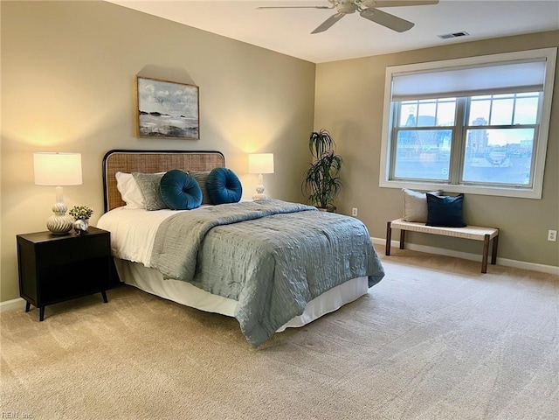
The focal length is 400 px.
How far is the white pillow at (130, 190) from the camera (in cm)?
375.4
